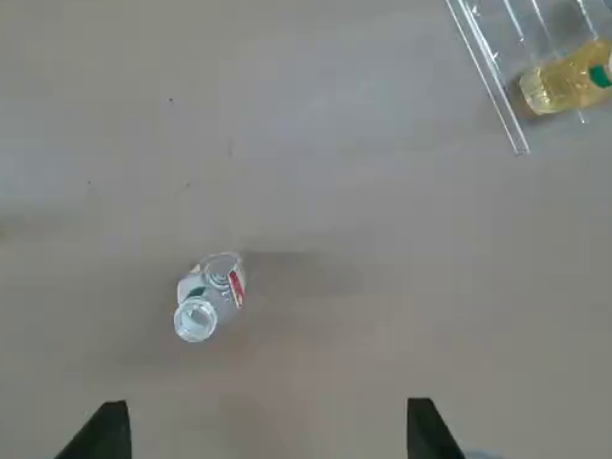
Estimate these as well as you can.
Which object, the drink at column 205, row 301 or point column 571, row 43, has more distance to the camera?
Point column 571, row 43.

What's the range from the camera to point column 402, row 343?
66.2 cm.

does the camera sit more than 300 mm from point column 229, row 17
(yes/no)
Yes.

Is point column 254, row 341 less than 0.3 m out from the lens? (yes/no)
No.

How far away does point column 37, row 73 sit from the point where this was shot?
60.4 cm.

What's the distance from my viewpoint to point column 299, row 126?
61.7 cm.

